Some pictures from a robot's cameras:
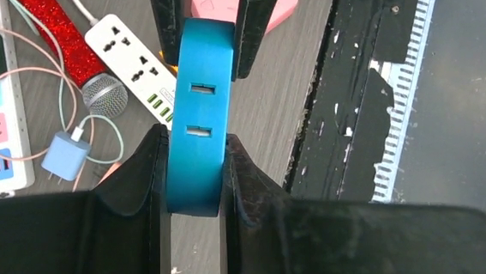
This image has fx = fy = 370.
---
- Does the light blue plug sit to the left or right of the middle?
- left
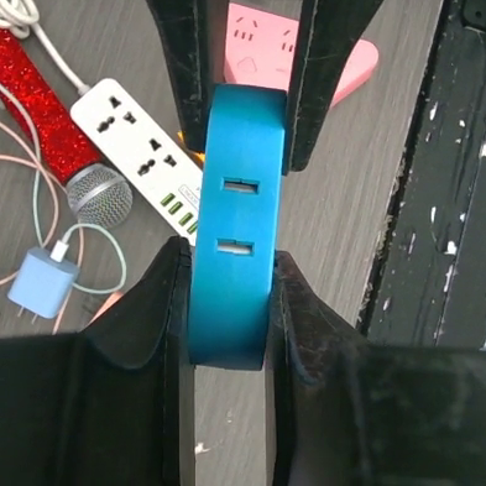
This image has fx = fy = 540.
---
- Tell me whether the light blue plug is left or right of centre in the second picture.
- left
